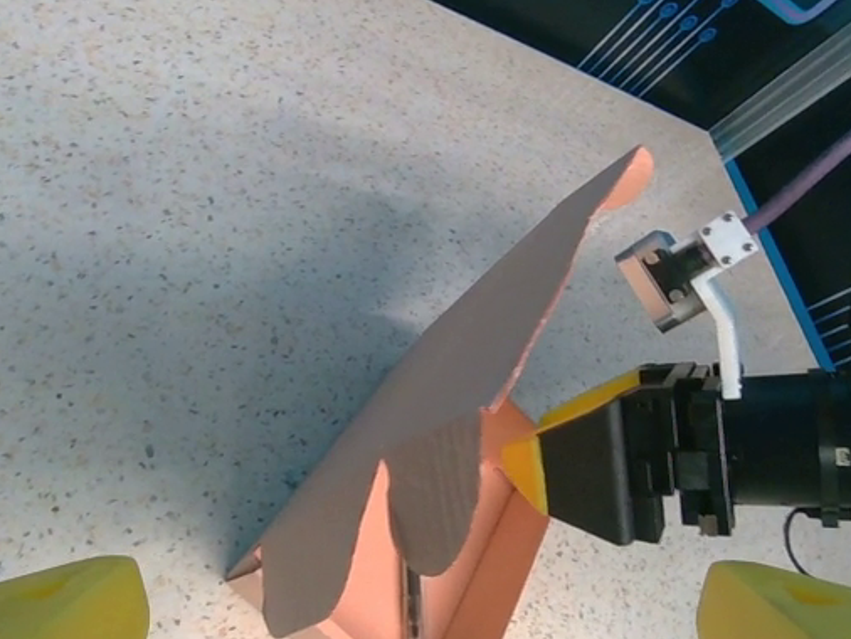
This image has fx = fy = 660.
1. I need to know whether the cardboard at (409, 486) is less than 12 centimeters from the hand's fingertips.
yep
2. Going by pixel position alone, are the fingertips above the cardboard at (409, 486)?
nope
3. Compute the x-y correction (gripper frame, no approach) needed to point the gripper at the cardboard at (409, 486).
left: 0.3 centimeters and down: 2.5 centimeters
